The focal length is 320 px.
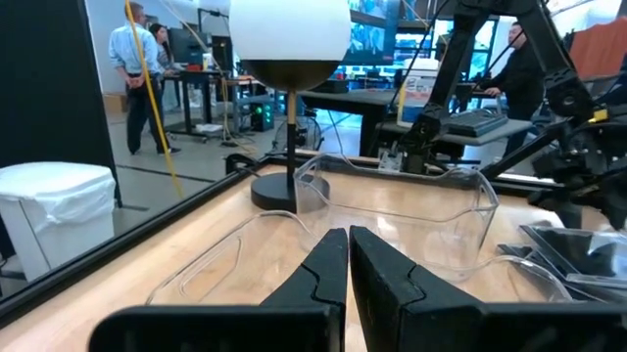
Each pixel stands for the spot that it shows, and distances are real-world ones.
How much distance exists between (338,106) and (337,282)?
1.213 m

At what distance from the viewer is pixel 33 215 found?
115.9cm

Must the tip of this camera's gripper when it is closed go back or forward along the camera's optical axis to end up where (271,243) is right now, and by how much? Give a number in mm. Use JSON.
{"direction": "forward", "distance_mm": 349}

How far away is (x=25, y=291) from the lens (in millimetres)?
322

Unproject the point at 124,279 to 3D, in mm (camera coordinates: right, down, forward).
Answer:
(-224, 117, 369)

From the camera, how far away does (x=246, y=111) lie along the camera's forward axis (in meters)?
4.500

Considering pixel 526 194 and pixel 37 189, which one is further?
pixel 37 189

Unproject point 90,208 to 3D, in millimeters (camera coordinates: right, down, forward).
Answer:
(-918, 118, 1279)

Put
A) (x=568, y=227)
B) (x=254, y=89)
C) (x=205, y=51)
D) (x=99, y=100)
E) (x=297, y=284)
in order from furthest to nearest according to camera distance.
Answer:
(x=254, y=89) > (x=205, y=51) > (x=99, y=100) > (x=568, y=227) > (x=297, y=284)

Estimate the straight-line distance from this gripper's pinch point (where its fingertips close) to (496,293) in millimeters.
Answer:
355

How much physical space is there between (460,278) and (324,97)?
990 millimetres

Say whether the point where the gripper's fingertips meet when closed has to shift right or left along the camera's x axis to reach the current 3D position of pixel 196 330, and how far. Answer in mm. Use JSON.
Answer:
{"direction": "left", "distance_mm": 23}

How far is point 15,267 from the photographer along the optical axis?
142.1cm

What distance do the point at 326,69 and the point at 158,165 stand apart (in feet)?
10.441

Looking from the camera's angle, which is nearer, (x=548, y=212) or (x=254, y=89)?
(x=548, y=212)

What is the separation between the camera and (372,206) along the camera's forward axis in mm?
593

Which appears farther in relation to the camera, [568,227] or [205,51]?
[205,51]

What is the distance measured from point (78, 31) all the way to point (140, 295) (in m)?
2.109

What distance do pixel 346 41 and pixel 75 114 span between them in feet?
6.625

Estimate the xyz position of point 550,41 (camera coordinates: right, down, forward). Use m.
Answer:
(0.395, -0.234, 0.530)

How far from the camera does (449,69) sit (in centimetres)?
64.8

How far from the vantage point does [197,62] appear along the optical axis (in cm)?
381.8

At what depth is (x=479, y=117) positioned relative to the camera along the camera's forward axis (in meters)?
1.074

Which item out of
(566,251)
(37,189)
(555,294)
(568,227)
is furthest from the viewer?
(37,189)

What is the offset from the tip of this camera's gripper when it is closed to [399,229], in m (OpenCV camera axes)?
(0.124, 0.061, 0.403)

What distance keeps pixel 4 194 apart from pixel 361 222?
1.346 meters

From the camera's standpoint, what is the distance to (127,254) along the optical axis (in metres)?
0.414
